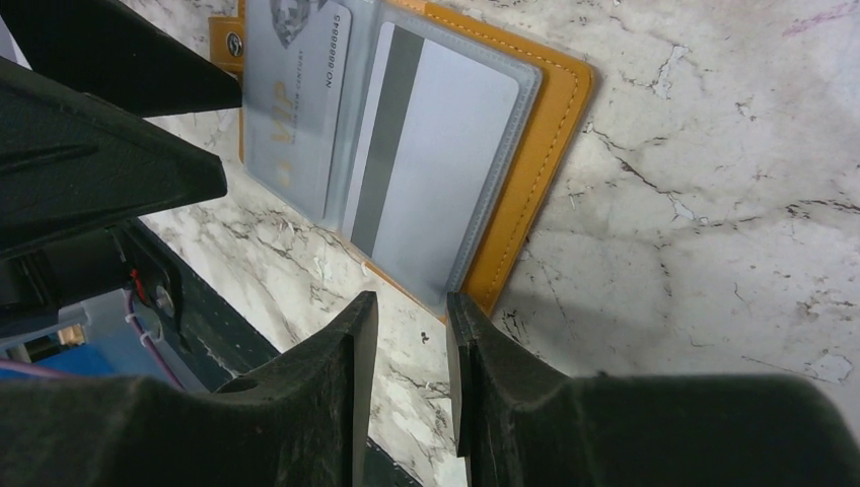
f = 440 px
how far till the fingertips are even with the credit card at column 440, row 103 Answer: approximately 4.1 centimetres
